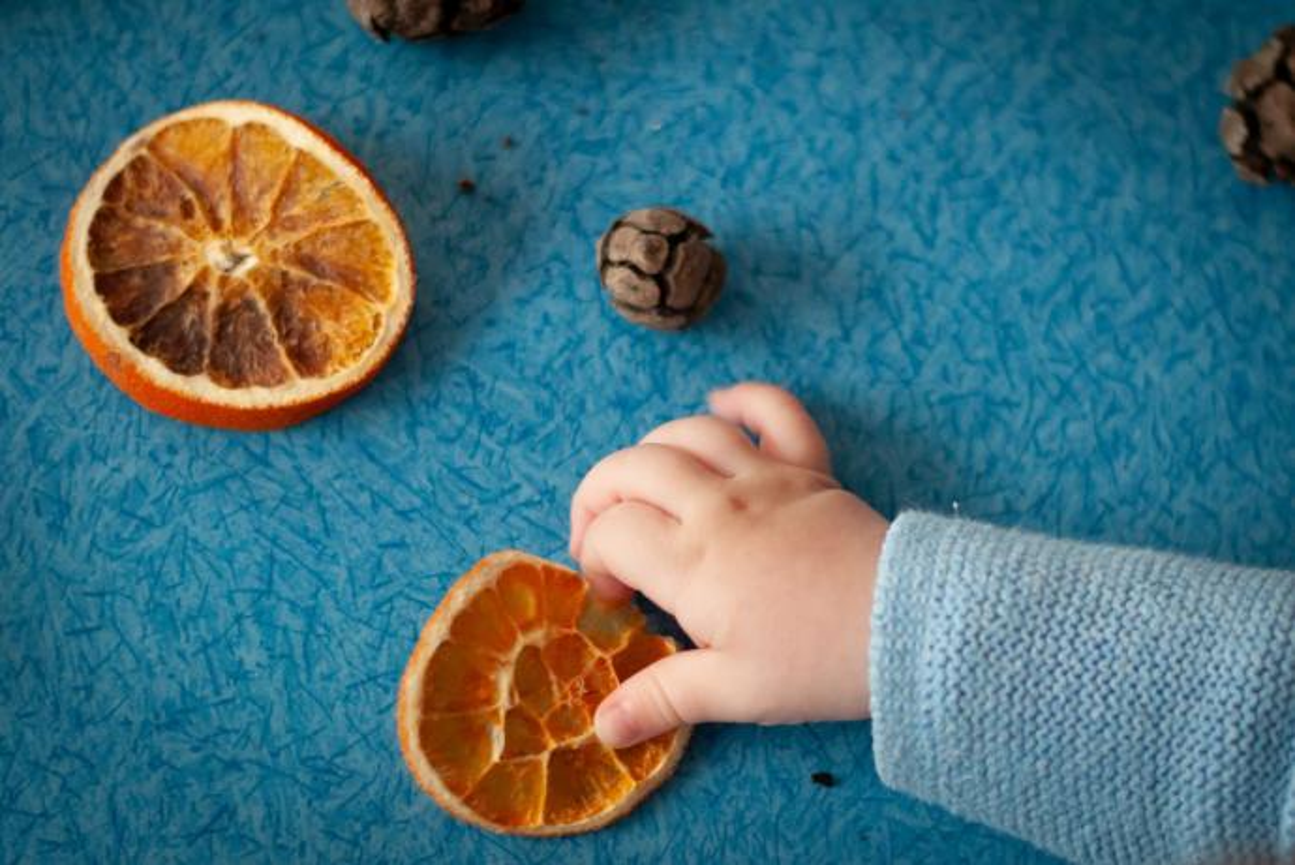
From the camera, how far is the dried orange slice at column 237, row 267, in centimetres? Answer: 39.4 cm
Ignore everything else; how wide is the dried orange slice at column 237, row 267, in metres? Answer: 0.063 m
